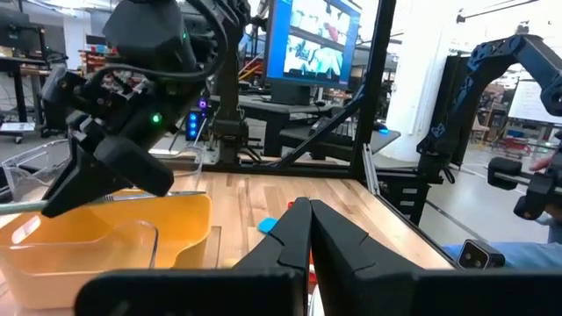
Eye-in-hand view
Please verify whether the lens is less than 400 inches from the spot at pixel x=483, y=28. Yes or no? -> Yes
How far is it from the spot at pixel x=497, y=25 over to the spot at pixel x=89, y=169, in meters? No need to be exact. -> About 5.24 meters
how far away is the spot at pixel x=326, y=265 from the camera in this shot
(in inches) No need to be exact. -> About 3 inches
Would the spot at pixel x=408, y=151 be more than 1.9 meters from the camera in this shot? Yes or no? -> Yes
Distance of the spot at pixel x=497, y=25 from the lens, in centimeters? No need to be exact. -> About 395 centimeters
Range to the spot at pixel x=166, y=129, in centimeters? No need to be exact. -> About 25 centimeters
